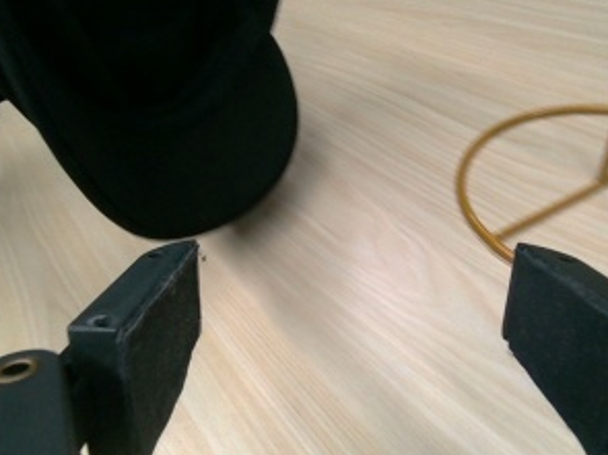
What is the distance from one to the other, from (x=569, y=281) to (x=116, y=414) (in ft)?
0.263

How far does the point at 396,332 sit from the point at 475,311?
0.041m

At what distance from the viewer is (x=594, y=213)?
25.0 centimetres

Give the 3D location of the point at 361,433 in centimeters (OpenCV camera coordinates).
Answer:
(2.5, 9.0, 19.4)

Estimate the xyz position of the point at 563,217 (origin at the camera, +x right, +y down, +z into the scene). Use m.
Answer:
(0.148, -0.006, 0.252)

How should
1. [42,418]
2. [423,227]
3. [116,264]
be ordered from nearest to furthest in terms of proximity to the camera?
1. [42,418]
2. [423,227]
3. [116,264]

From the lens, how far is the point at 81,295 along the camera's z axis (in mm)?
284

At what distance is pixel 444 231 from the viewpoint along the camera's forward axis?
262 mm

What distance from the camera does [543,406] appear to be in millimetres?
187

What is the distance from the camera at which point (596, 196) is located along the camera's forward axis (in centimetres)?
25.8

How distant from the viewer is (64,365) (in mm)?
65

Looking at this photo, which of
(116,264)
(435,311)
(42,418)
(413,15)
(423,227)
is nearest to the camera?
(42,418)

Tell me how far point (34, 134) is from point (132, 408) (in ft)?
1.538

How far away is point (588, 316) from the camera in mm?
75

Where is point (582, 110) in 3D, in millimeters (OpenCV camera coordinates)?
(194, -82, 309)

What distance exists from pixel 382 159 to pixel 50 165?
29.6 centimetres

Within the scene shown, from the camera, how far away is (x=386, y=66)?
40.4cm

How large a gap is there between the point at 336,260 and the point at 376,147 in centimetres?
10.7

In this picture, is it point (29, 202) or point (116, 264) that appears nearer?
point (116, 264)

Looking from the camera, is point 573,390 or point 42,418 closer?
point 42,418

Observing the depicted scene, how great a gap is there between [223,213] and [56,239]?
0.161 m

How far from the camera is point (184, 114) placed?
0.763 ft

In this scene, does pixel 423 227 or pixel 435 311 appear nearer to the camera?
pixel 435 311
